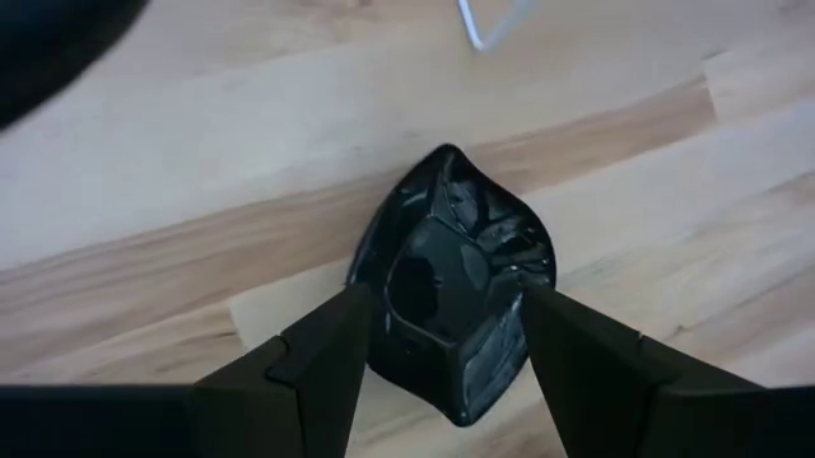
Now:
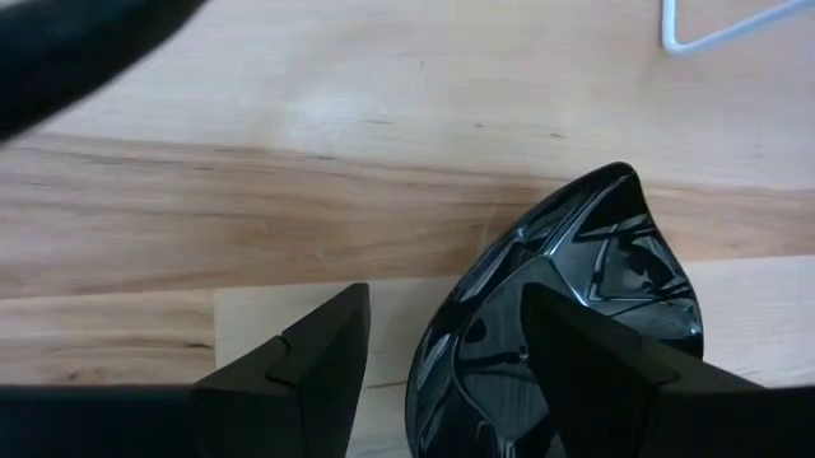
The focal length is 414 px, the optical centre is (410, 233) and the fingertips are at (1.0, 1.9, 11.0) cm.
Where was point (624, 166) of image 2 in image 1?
[448, 146]
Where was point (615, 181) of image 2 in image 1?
[449, 157]
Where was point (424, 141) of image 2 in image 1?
[323, 171]
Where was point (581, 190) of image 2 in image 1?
[421, 173]
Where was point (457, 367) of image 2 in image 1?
[394, 306]
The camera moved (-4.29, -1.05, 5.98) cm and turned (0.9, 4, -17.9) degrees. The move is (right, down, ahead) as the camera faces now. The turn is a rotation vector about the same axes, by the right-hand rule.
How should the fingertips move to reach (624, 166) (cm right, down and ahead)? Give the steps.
Same point in image 1: (448, 146)
Lens distortion: small
Corrected for the turn = (448, 146) rotated by (-0.9, -4, 17.9) degrees = (443, 164)
Disparity in x = 443 - 624 = -181 px
Pixels from centre = 443 - 410 = 33 px
Depth = (focal length × move right - pixels from centre × move ahead) / disparity = (414 × (-4.29) - 33 × 5.98) / (-181) = (-1776.06 - 197.34) / (-181) = -1973.4 / (-181) = 10.9 cm
Right of the camera = (x - centre x) × depth / focal length = (624 - 410) × 10.9 / 414 = 5.6 cm
Down from the camera = (y - centre y) × depth / focal length = (166 - 233) × 10.9 / 414 = -1.8 cm
From the fingertips = (right, down, depth) - fingertips = (5.6, -1.8, 10.9) - (1.0, 1.9, 11.0) = (4.6, -3.7, -0.1) cm
Between the fingers? no
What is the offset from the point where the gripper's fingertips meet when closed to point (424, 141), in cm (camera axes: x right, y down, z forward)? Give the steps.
Same point in image 1: (323, 171)
Lens distortion: small
Corrected for the turn = (323, 171) rotated by (-0.9, -4, 17.9) degrees = (316, 148)
Disparity in x = 316 - 424 = -108 px
Pixels from centre = 316 - 410 = -94 px
Depth = (focal length × move right - pixels from centre × move ahead) / disparity = (414 × (-4.29) - (-94) × 5.98) / (-108) = (-1776.06 - (-562.12)) / (-108) = -1213.94 / (-108) = 11.2 cm
Right of the camera = (x - centre x) × depth / focal length = (424 - 410) × 11.2 / 414 = 0.4 cm
Down from the camera = (y - centre y) × depth / focal length = (141 - 233) × 11.2 / 414 = -2.5 cm
From the fingertips = (right, down, depth) - fingertips = (0.4, -2.5, 11.2) - (1.0, 1.9, 11.0) = (-0.6, -4.4, 0.2) cm
Between the fingers? no
